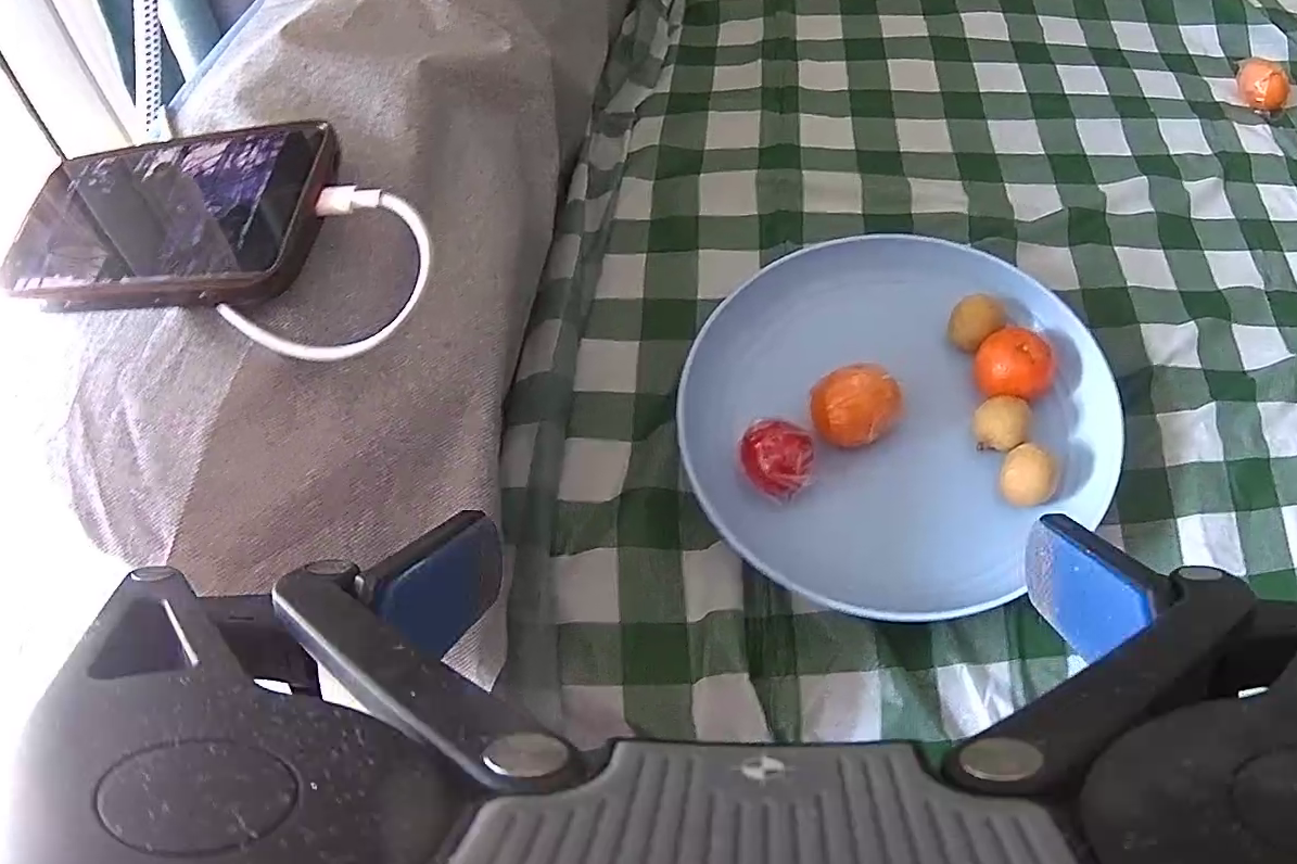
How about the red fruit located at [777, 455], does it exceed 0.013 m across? yes
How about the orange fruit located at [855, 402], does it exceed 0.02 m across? yes
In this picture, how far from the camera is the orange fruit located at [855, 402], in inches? 13.5 in
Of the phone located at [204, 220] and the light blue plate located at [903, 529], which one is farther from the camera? the light blue plate
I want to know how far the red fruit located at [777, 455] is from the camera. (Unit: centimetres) 33.3 cm
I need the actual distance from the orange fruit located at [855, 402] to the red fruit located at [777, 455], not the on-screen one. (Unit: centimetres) 4.1 cm
